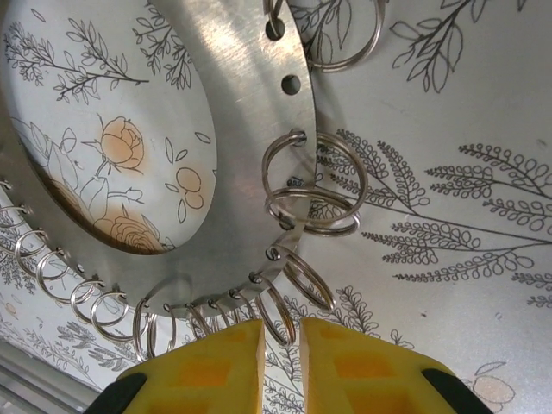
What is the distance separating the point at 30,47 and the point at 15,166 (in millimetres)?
49

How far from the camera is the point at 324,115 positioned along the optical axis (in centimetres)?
7.7

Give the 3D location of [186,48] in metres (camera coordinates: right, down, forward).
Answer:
(-0.023, -0.040, 0.084)

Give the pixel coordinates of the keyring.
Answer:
[266, 164]

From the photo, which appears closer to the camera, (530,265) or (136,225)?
(530,265)

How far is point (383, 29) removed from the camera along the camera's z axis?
0.065 meters

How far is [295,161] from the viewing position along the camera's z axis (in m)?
0.083

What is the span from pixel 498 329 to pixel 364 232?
0.039 m

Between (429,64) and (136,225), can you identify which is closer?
(429,64)

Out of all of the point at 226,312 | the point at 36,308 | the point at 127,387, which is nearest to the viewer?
the point at 127,387

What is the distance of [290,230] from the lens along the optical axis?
9.0 centimetres

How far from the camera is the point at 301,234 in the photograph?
90 mm

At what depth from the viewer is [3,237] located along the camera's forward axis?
0.537 ft

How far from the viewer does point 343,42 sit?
69mm

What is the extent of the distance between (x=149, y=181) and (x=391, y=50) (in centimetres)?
7.9

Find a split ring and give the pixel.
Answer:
(277, 312)

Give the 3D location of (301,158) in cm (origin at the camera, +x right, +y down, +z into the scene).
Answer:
(0.6, -1.2, 8.2)

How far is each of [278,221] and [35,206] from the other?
10.8 cm

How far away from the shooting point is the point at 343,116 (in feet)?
0.246
